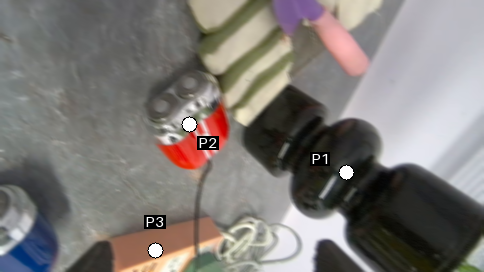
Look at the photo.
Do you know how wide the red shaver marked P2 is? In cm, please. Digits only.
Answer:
4.9
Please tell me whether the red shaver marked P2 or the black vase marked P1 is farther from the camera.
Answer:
black vase
